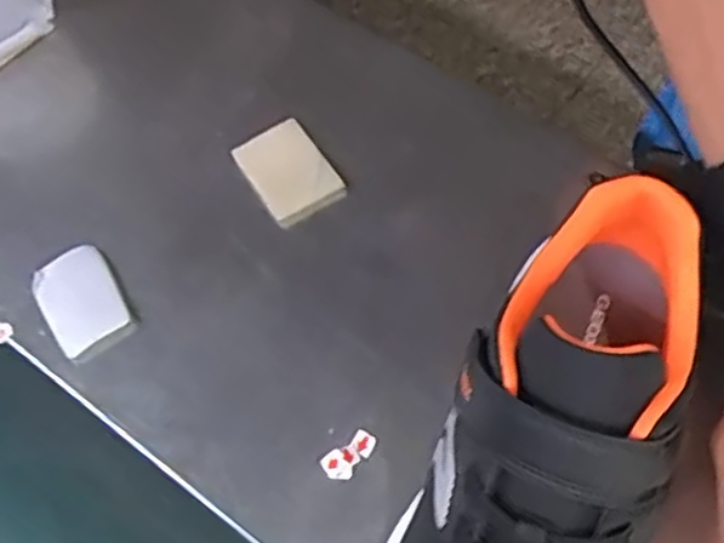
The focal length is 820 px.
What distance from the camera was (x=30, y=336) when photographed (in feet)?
1.392

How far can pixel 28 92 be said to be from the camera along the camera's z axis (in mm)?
513

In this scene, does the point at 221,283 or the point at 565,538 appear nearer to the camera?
the point at 565,538

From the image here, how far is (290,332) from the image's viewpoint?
405 millimetres

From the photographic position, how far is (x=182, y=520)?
0.395 m

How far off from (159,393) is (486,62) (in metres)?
1.132

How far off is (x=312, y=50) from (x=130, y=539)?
0.940 feet

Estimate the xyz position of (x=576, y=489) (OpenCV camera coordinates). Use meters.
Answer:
(0.069, 0.070, 0.253)

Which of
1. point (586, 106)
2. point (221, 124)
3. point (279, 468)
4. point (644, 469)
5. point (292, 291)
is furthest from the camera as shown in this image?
point (586, 106)

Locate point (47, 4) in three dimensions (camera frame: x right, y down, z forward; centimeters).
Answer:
(-19.1, -16.4, 53.2)

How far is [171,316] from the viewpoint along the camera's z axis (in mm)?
416

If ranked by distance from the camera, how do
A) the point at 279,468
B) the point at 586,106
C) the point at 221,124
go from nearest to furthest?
the point at 279,468 < the point at 221,124 < the point at 586,106

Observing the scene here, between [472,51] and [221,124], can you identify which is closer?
[221,124]

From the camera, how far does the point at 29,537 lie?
0.410m

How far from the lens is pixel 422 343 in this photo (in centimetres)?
39.6

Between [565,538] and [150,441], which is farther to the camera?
[150,441]

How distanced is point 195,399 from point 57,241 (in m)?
0.125

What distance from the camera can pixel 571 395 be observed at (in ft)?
0.862

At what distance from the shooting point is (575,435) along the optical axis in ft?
0.828

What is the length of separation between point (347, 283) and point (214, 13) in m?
0.206

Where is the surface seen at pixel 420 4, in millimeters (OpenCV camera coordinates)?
(106, -478, 1469)

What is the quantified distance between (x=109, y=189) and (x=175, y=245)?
0.058 metres

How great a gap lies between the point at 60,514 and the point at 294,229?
0.180m
